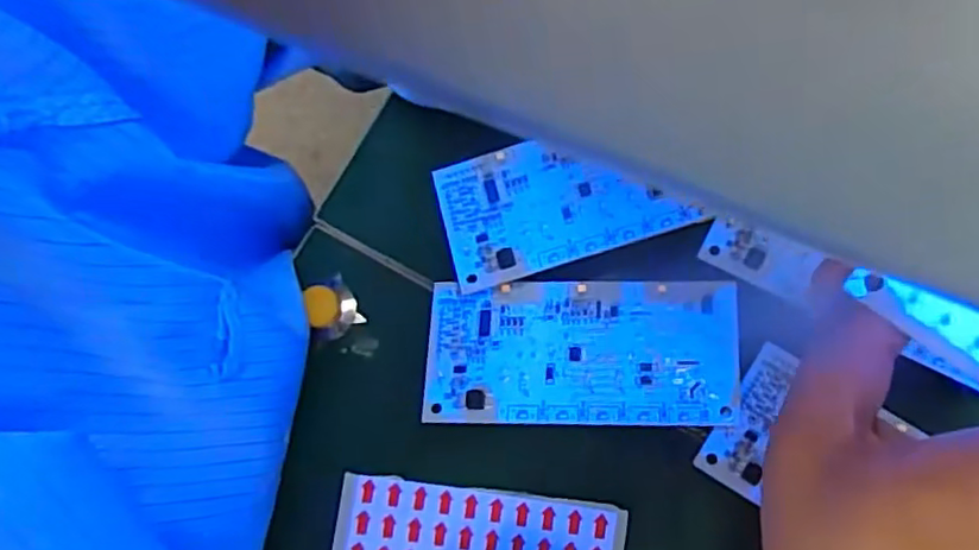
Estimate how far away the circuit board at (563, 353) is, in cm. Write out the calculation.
Endpoints: (426, 353), (738, 353)
Real span ≈ 11.6 cm
Span in pixels = 738 − 426 = 312 px
Focal length ≈ 740 px
Depth = focal length × real span / span in pixels = 740 × 11.6 / 312 = 27.5 cm
